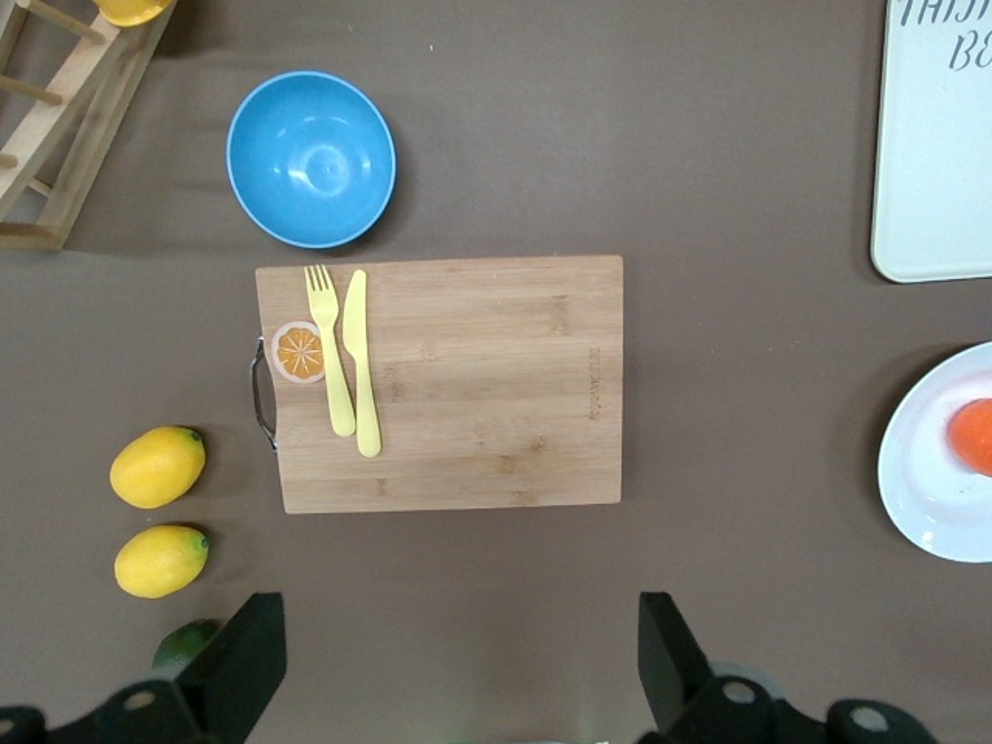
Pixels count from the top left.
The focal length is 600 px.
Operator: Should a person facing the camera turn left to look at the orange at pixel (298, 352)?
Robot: no
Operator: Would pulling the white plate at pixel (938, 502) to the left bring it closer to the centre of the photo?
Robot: yes
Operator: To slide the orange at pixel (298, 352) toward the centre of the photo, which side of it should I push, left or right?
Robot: left
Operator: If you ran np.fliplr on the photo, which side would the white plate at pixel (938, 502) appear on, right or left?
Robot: left
